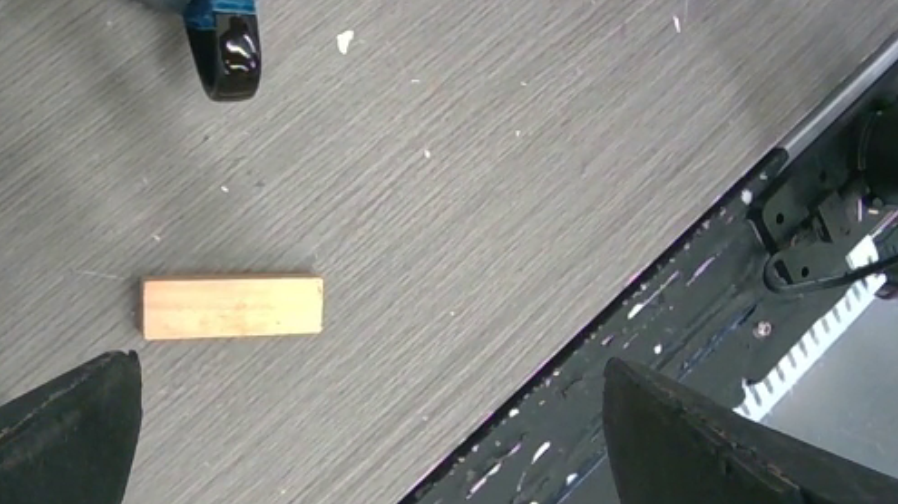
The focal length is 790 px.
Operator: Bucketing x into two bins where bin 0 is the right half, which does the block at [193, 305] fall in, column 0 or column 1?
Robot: column 1
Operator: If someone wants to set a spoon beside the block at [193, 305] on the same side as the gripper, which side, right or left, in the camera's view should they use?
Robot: right
